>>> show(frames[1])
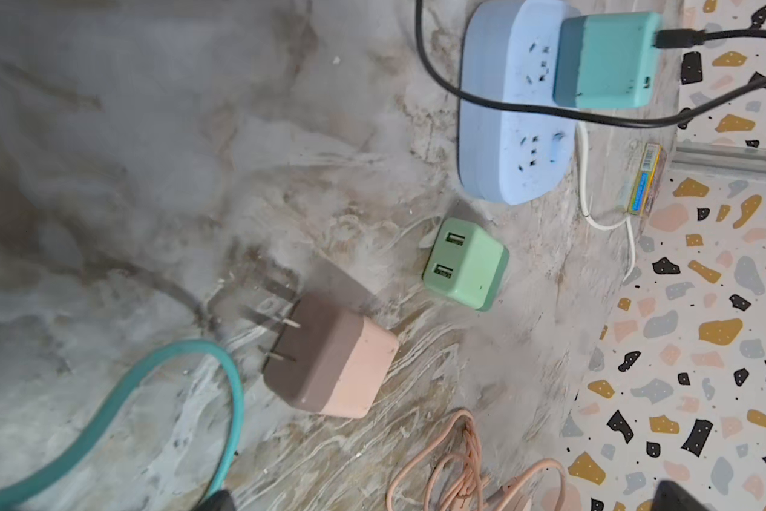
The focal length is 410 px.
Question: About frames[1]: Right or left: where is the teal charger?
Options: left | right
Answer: right

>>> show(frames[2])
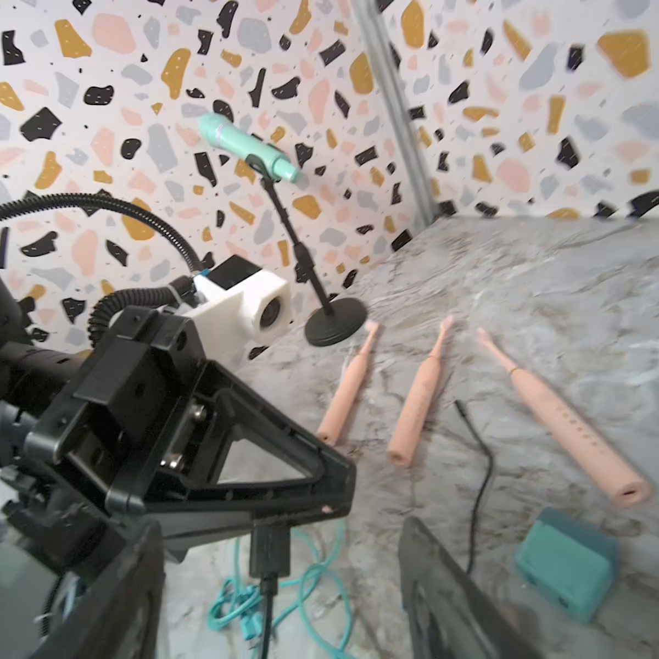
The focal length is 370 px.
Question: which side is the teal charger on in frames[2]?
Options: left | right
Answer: right

